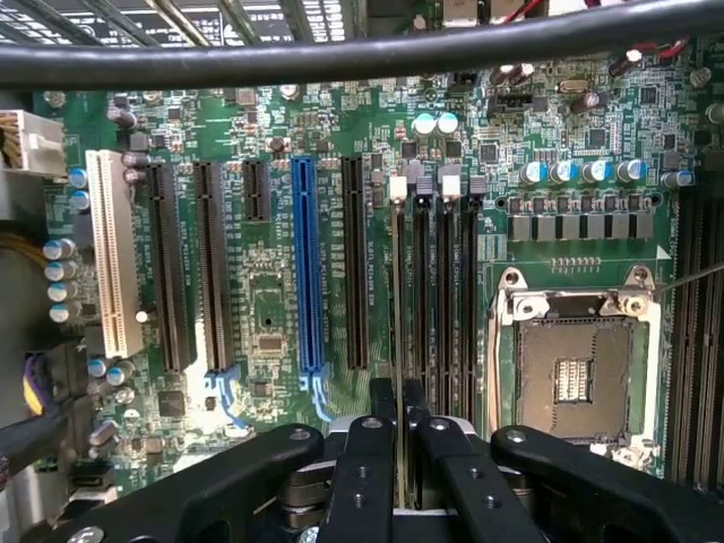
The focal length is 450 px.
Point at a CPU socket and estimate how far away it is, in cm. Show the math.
Position in the image: (576, 372)
Endpoints: (487, 357), (659, 363)
Size in pixels = √((659 - 487)² + (363 - 357)²) = 172 px
Real size ≈ 7.8 cm
Depth = focal length · real size / size in pixels = 450 · 7.8 / 172 = 20.4 cm
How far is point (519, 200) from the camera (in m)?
0.190
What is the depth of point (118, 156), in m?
0.181
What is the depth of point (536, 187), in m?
0.190
